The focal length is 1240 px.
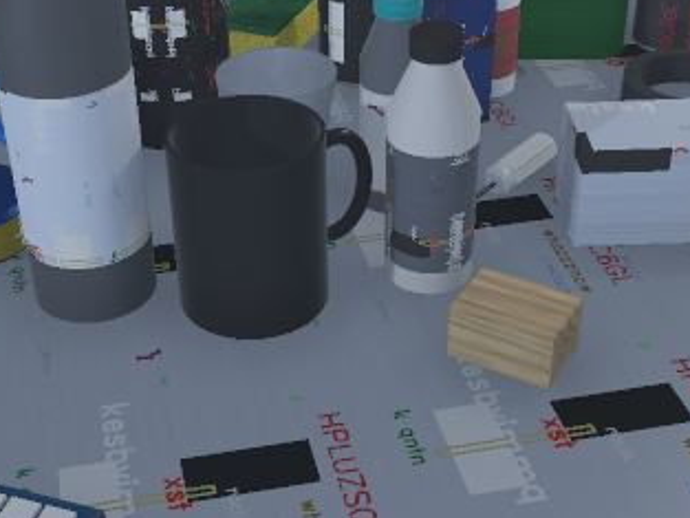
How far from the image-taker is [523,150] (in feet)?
2.789

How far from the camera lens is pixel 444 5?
2.855 ft

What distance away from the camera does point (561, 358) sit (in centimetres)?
68.4

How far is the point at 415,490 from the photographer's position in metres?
0.620

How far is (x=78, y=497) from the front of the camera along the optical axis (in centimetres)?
61.5

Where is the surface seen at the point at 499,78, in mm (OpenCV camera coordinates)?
(117, -138, 953)

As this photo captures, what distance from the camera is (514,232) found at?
808mm

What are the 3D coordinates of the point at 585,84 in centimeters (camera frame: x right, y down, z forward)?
(18.6, -13.5, 97.6)

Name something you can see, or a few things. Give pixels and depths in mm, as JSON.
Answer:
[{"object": "bottle", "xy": [65, 82], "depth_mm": 641}, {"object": "block", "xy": [514, 327], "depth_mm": 669}, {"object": "sponge", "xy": [272, 16], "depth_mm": 1000}]

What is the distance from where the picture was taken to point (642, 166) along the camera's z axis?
761mm

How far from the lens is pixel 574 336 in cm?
69.5
